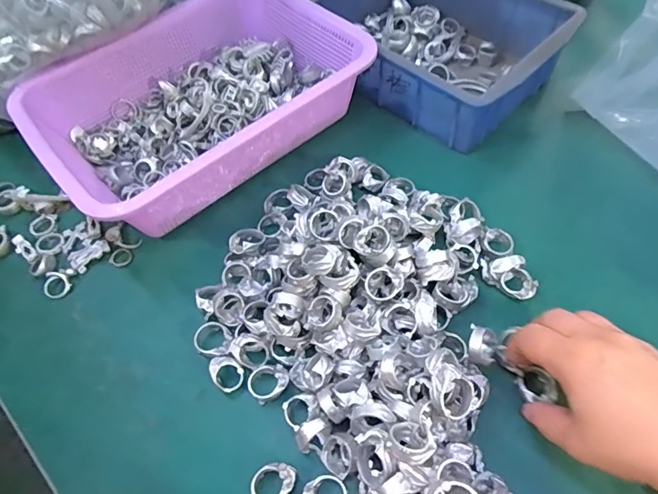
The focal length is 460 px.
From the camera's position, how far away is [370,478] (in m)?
0.280

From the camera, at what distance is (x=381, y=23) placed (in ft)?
1.822

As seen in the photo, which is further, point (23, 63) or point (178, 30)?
point (178, 30)

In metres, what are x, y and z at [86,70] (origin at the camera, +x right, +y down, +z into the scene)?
(-0.236, -0.172, 0.450)

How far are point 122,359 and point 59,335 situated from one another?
59 millimetres

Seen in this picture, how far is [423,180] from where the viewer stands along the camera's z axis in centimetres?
43.4

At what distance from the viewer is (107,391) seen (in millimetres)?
354

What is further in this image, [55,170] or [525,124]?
[525,124]

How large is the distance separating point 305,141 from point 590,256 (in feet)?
0.929

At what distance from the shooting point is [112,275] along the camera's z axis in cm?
39.9

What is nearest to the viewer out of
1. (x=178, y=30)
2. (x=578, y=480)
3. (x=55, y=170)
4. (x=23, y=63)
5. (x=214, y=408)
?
(x=578, y=480)

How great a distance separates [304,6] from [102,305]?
0.361m

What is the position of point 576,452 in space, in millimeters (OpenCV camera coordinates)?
(138, 114, 254)

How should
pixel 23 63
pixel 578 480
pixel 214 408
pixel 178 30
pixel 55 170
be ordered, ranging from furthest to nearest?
pixel 178 30 → pixel 23 63 → pixel 55 170 → pixel 214 408 → pixel 578 480

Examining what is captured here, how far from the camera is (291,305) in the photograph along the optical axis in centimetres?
33.7

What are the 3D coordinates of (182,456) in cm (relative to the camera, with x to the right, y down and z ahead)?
(-10.5, 15.1, 32.9)

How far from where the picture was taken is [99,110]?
1.559ft

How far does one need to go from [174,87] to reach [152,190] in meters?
0.196

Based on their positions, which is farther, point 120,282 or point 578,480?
point 120,282

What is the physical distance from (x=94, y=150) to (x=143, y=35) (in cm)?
12.6

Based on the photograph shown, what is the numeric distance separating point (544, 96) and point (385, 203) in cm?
23.8

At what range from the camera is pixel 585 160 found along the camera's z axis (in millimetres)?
437

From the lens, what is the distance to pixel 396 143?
0.472 meters
